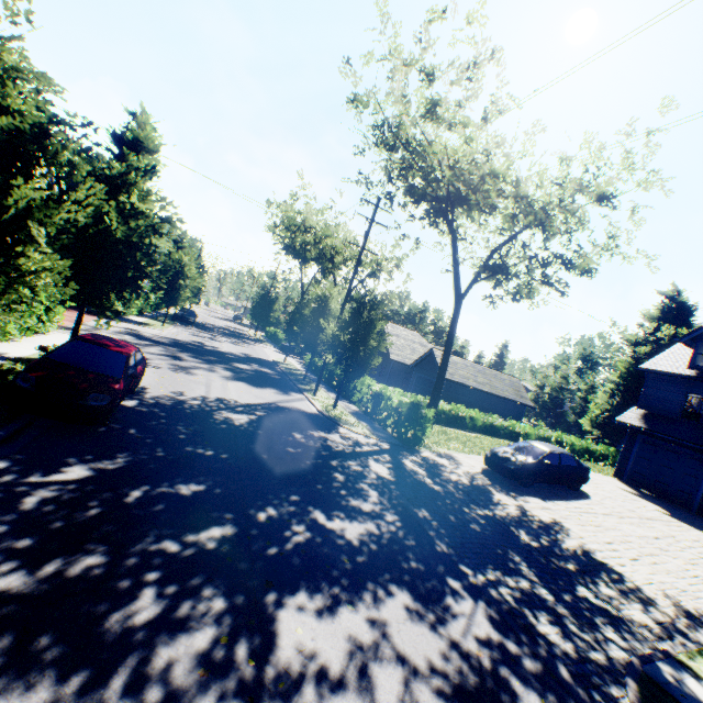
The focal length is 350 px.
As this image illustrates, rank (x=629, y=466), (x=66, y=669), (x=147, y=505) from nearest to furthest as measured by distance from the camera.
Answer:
(x=66, y=669) → (x=147, y=505) → (x=629, y=466)

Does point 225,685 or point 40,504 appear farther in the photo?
point 40,504

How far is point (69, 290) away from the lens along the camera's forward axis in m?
5.91

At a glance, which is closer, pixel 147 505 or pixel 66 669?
pixel 66 669

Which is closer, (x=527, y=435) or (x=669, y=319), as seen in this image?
(x=527, y=435)

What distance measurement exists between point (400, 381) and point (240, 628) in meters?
37.1

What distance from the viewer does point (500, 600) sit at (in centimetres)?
660

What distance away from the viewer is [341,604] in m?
5.21

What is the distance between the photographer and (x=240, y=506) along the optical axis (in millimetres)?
6898

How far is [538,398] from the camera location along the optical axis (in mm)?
72188

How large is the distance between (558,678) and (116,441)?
9.20 meters

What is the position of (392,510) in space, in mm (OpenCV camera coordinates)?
(1054, 4061, 8992)

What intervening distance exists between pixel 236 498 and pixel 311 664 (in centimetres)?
363

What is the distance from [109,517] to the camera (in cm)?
544

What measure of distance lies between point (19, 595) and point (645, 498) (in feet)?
77.0

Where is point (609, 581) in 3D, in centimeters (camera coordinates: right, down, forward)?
(646, 577, 881)

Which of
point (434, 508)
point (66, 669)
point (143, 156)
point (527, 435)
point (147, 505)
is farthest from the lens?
point (527, 435)

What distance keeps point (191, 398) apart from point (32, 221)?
855 cm

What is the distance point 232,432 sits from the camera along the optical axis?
10750 millimetres

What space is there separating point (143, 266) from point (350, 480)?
9.54 metres

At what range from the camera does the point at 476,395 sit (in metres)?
32.1

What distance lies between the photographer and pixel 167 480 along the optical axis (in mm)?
6980

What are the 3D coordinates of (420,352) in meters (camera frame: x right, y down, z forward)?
(8.49, 0.07, 43.47)
